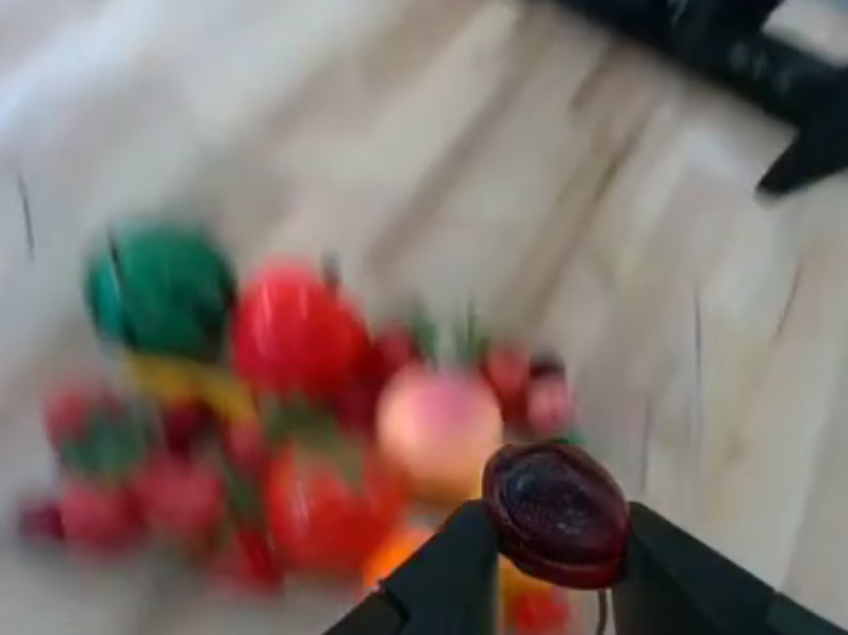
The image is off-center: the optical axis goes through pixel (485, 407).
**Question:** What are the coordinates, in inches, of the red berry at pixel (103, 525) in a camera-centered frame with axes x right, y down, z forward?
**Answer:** (-5.6, 1.7, 10.4)

